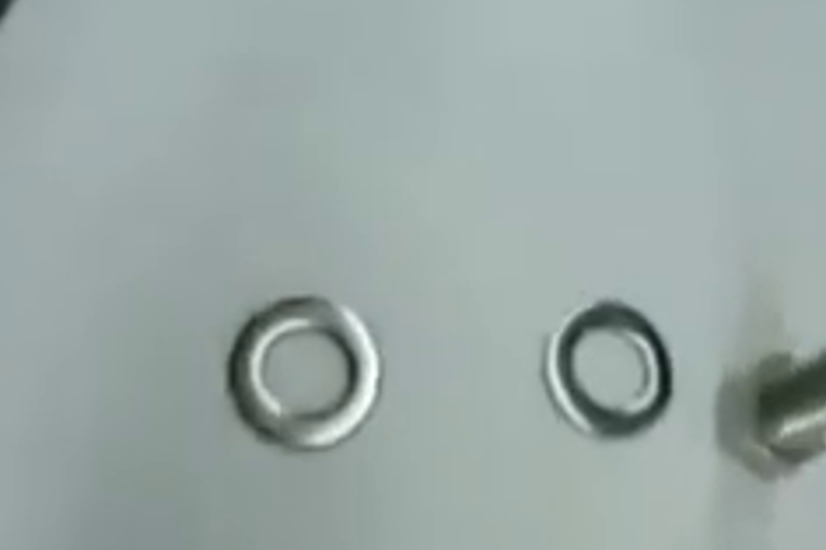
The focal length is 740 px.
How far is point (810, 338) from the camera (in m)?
0.190
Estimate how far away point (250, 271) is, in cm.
18.2
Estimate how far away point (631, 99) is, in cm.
21.1
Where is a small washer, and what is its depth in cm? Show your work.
Location: (302, 429)
Edge pixels: (304, 299), (304, 450)
Apparent span = 450 - 299 = 151 px
Real span ~ 3.6 cm
Distance from the camera = focal length * real span / apparent span = 740 * 3.6 / 151 = 17.6 cm
